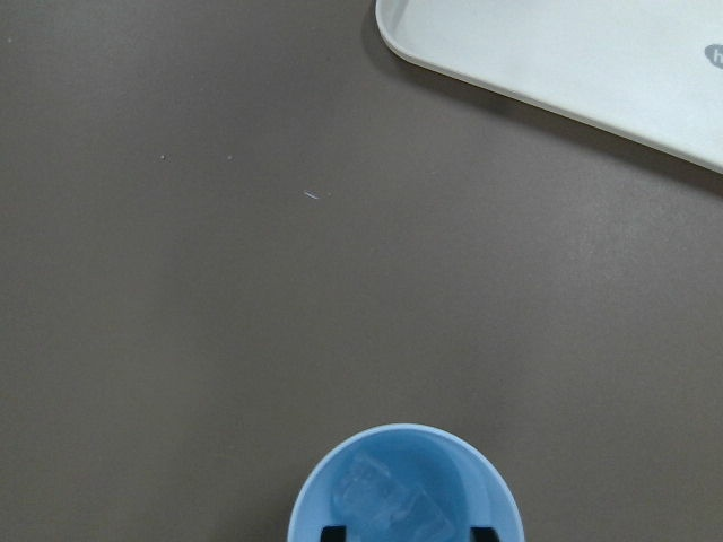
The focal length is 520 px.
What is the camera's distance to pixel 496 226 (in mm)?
282

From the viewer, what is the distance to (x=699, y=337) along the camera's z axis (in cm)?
26.6

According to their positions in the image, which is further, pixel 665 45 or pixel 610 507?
pixel 665 45

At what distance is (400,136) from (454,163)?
34 millimetres

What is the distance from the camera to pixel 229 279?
276 millimetres

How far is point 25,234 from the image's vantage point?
0.928 ft

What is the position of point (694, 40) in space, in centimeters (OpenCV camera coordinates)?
(19.6, -13.6, 30.7)

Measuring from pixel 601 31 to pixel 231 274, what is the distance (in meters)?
0.258

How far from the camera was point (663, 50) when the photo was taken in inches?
12.03

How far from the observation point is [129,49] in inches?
12.25

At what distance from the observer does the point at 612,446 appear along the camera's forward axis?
0.253 metres

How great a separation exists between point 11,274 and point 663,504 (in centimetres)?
34.8

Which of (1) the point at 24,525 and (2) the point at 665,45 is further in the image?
(2) the point at 665,45

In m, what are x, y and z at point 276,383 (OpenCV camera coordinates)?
(-0.043, 0.057, 0.262)

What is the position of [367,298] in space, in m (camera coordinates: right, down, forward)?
(0.003, 0.015, 0.273)

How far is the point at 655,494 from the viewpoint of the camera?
0.812 ft

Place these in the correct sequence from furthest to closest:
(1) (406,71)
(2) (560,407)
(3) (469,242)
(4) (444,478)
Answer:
1. (1) (406,71)
2. (3) (469,242)
3. (2) (560,407)
4. (4) (444,478)

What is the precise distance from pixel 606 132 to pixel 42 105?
324mm

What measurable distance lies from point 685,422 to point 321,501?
0.181 meters

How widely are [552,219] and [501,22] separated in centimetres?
12.6

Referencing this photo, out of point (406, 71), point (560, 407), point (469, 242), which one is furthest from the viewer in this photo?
point (406, 71)

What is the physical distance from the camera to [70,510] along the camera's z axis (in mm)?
248

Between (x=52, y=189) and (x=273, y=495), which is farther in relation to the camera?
(x=52, y=189)
